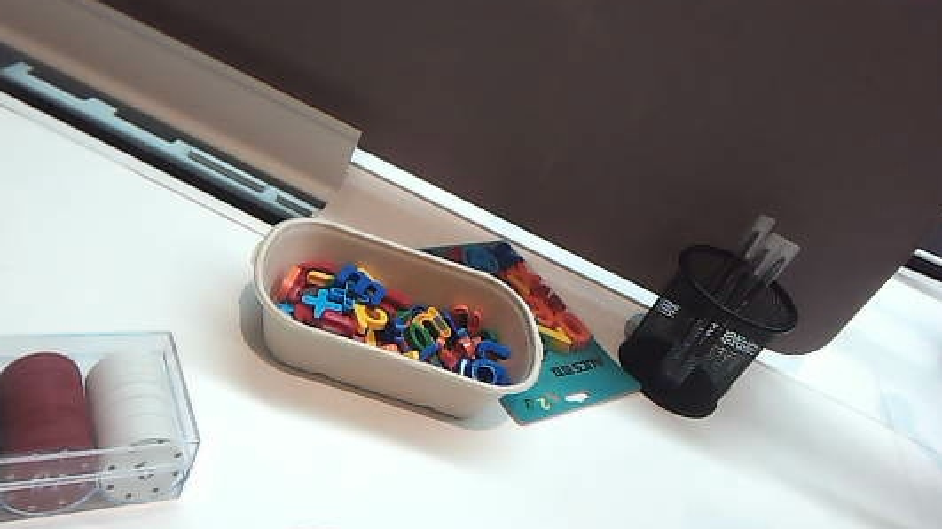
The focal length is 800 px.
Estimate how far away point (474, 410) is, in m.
0.502
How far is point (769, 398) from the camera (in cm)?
66.4
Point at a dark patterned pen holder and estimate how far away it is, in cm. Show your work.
Location: (714, 318)
Opposite edges: (660, 403), (746, 277)
Size in pixels = √((746 − 660)² + (403 − 277)²) = 153 px
True size ≈ 11.3 cm
Depth = focal length × true size / size in pixels = 800 × 11.3 / 153 = 59.1 cm
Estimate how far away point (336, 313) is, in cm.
51.0
